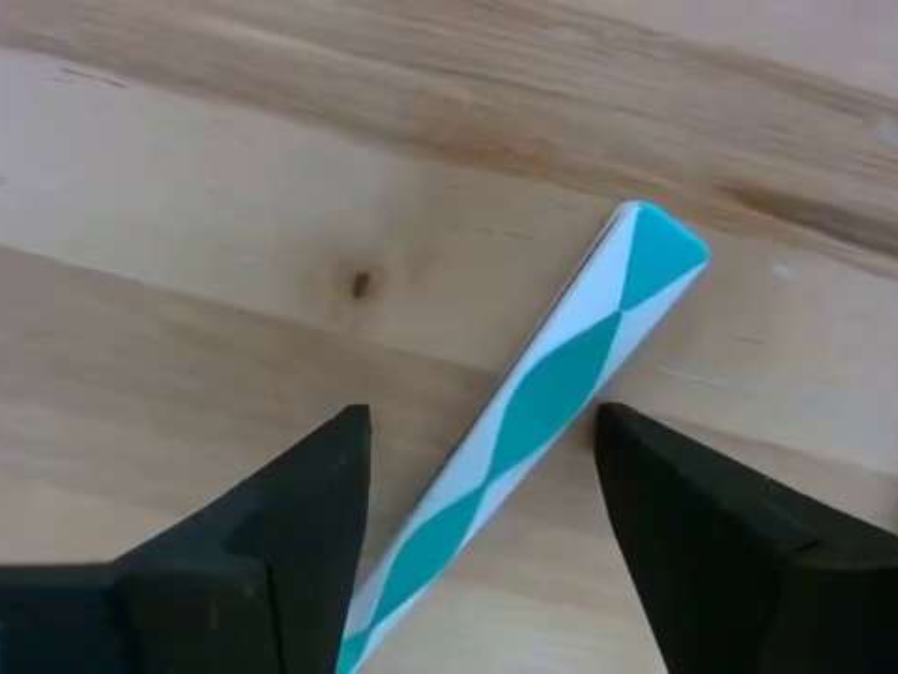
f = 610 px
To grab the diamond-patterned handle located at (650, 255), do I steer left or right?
right
